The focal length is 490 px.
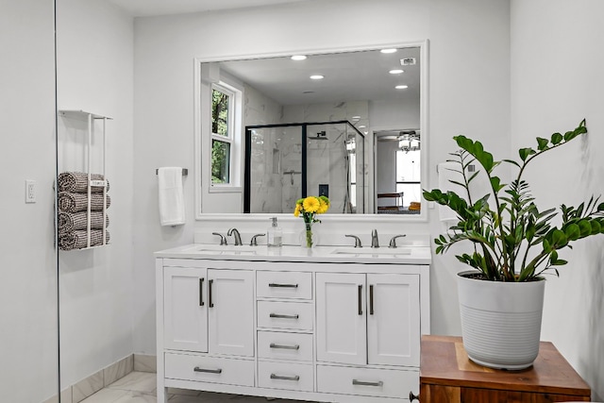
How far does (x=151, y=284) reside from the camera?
11.2 ft

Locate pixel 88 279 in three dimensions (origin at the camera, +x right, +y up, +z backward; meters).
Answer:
(-1.30, -0.47, -3.00)

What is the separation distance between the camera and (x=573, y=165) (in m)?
1.57

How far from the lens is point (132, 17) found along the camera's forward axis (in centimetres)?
342

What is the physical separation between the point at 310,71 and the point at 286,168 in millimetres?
639

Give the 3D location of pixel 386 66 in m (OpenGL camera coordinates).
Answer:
(0.52, 0.83, -3.03)

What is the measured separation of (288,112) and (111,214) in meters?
1.31

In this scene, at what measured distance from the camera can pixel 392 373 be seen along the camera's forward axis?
251cm

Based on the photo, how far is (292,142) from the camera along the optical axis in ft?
10.4

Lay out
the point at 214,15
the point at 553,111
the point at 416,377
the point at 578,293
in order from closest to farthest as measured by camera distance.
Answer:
the point at 578,293, the point at 553,111, the point at 416,377, the point at 214,15

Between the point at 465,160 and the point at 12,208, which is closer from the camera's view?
the point at 12,208

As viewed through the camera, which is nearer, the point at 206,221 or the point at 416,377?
the point at 416,377

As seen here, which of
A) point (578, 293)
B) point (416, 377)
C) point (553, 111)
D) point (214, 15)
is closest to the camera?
point (578, 293)

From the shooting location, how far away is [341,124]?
309cm

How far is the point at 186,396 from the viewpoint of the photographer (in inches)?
119

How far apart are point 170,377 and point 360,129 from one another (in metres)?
1.83

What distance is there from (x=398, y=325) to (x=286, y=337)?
0.59 meters

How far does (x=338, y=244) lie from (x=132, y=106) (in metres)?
1.71

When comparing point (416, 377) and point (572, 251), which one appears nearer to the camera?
point (572, 251)

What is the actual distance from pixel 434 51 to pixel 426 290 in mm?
1435

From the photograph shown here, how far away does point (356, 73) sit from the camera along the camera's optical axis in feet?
10.1

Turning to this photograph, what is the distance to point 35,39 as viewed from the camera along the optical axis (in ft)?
6.24

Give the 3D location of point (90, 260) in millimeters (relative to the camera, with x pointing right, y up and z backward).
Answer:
(-1289, -362, -3008)
